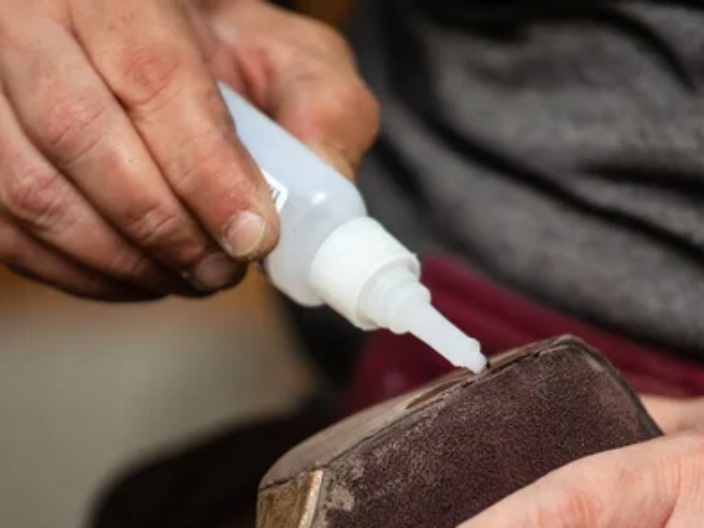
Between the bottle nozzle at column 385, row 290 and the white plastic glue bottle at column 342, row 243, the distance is 17 millimetres.
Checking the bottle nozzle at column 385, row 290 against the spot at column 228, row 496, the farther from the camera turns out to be the spot at column 228, row 496.
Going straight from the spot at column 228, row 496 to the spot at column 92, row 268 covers 113 millimetres.
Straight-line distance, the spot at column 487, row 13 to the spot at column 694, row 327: 135 millimetres.
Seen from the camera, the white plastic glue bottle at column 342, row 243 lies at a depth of 446 millimetres.
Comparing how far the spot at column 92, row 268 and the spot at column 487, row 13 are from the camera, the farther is the spot at column 487, row 13.
